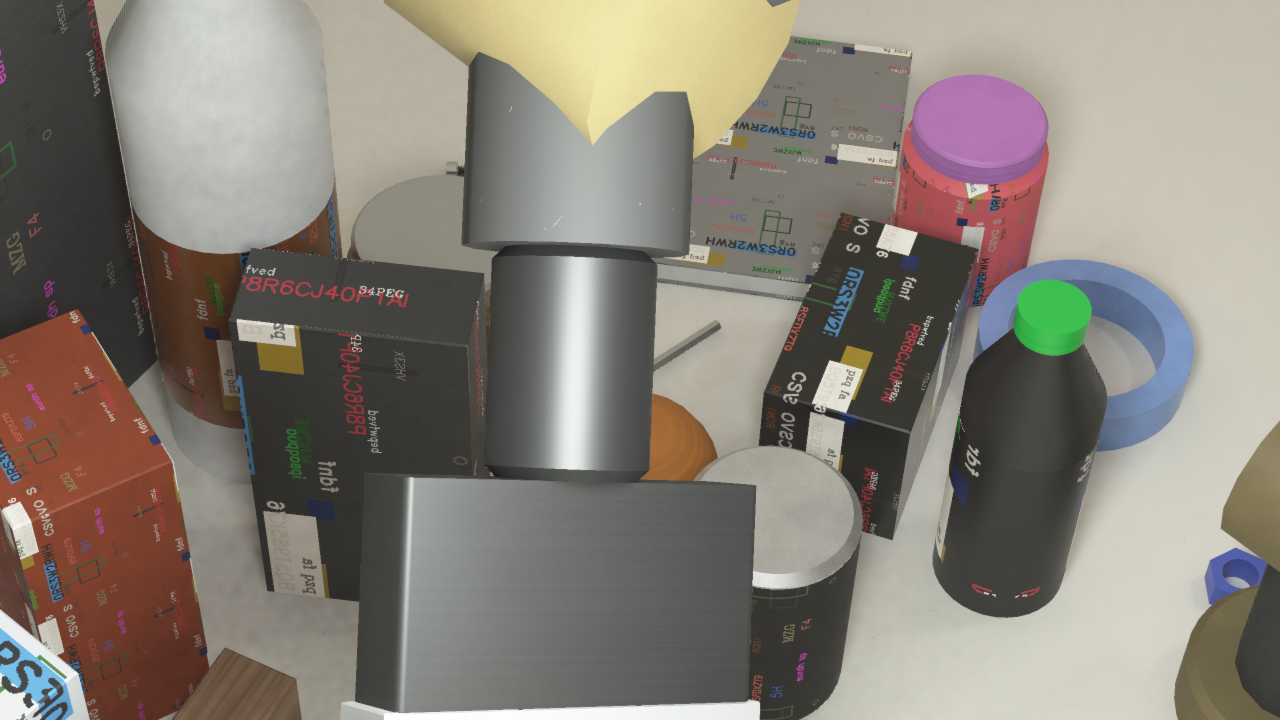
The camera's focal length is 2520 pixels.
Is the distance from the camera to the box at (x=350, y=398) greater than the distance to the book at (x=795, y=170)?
No
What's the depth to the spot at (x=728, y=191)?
129.0 cm
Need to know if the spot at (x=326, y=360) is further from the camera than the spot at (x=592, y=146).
Yes
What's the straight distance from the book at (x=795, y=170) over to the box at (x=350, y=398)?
35.9 cm
